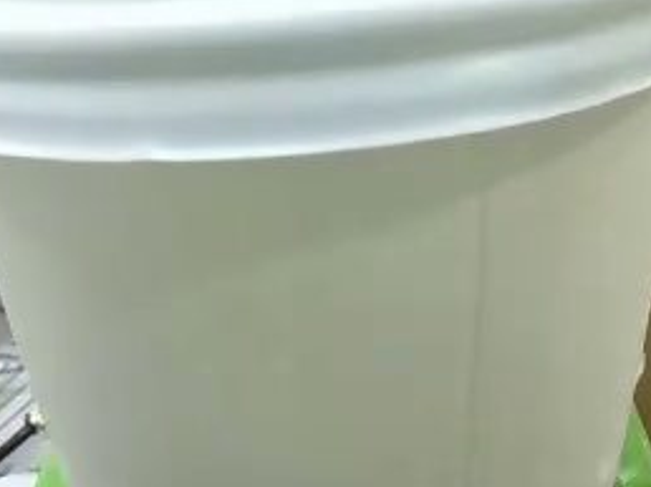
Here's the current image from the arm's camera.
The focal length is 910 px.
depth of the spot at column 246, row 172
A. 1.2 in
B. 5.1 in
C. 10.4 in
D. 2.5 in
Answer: D. 2.5 in
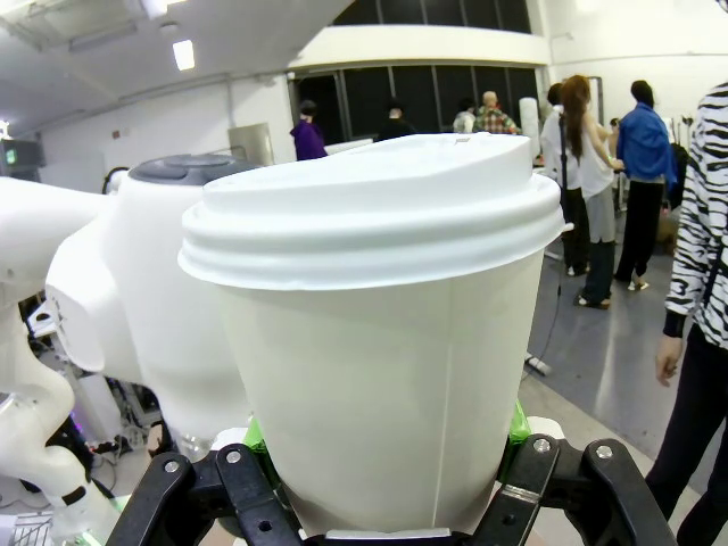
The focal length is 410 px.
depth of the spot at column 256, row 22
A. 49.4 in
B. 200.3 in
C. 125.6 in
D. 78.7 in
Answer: C. 125.6 in
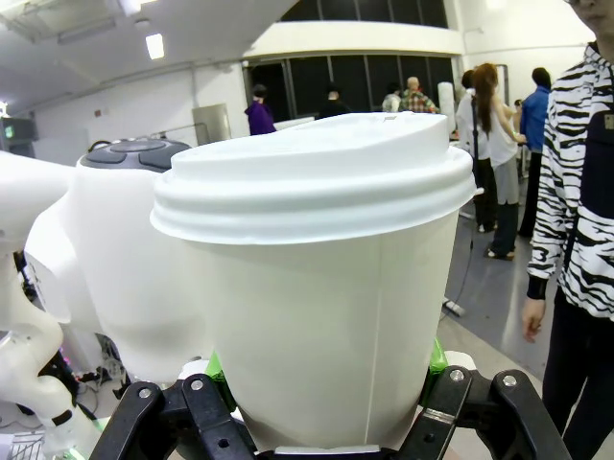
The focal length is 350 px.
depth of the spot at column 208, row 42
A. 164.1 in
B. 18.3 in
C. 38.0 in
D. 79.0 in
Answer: A. 164.1 in
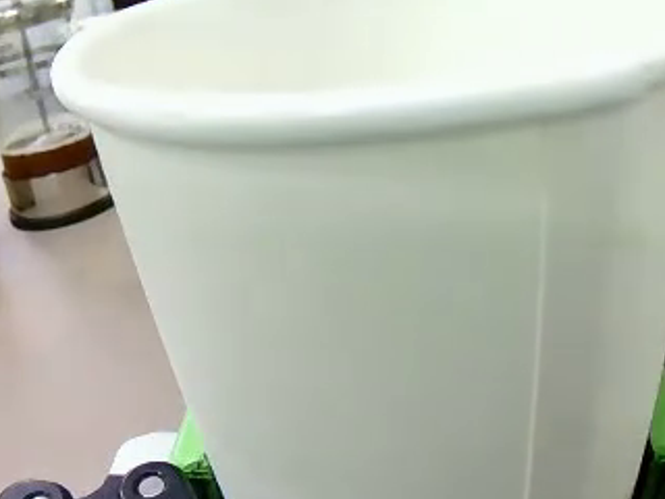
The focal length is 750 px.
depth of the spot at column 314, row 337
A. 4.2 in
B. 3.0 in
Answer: B. 3.0 in
